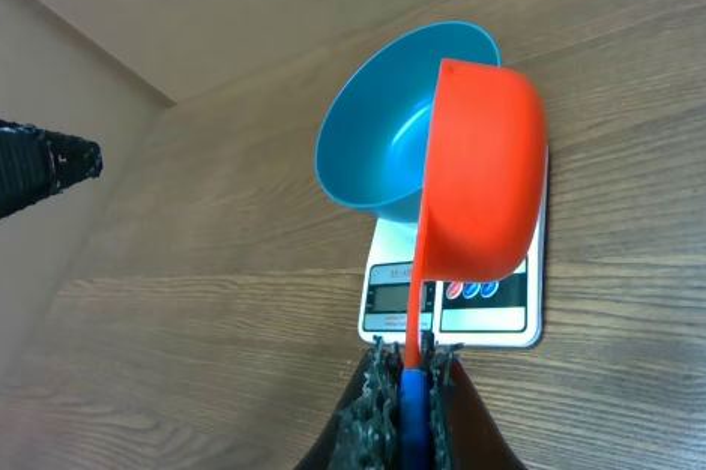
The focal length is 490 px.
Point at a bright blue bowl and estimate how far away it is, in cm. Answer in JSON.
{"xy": [371, 141], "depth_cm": 43.8}
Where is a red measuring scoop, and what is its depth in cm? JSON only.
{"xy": [484, 174], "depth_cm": 11.2}
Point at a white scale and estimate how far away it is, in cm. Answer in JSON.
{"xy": [478, 313], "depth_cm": 34.2}
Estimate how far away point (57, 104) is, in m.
0.85
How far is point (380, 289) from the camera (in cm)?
40.0
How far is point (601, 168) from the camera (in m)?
0.36
